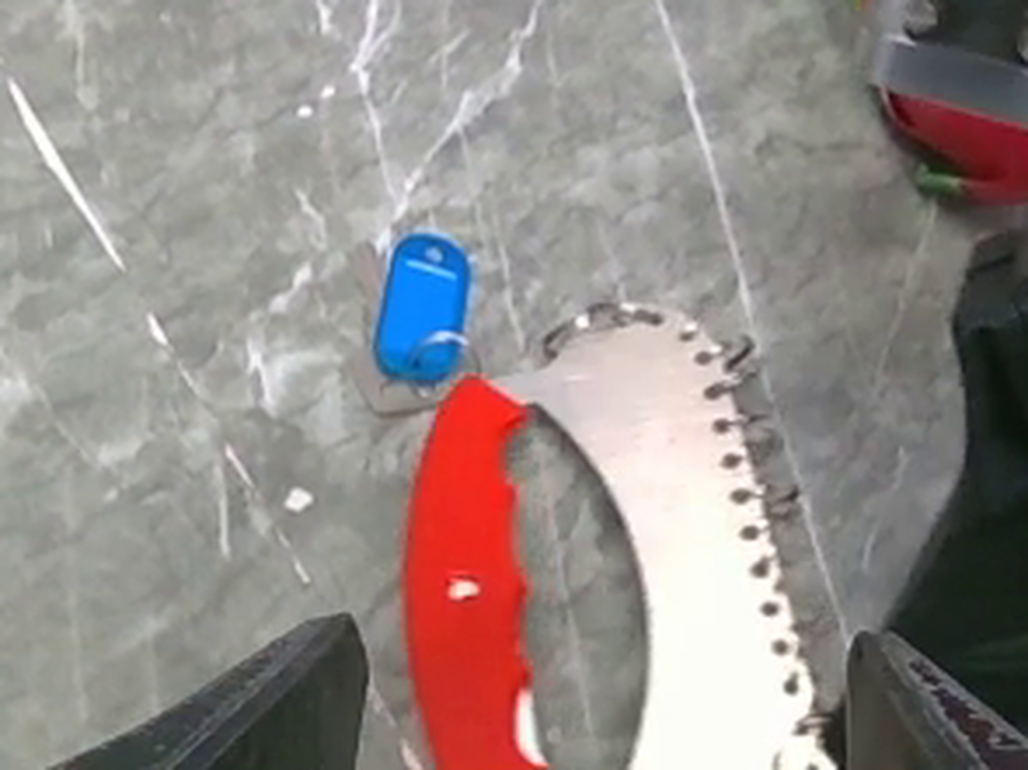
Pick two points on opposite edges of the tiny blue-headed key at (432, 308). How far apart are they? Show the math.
True size ≈ 2.5 cm
Endpoints: (376, 304), (470, 312)
Apparent size = √((470 − 376)² + (312 − 304)²) = 94 px
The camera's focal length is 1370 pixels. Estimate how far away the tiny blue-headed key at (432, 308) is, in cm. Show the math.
Distance from the camera = focal length × true size ÷ apparent size = 1370 × 2.5 ÷ 94 = 36.4 cm
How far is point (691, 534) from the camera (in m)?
0.367
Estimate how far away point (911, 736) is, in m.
0.115
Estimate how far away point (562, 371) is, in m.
0.378
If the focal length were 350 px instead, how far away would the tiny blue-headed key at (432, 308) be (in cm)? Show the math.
Distance from the camera = focal length × true size ÷ apparent size = 350 × 2.5 ÷ 94 = 9.3 cm
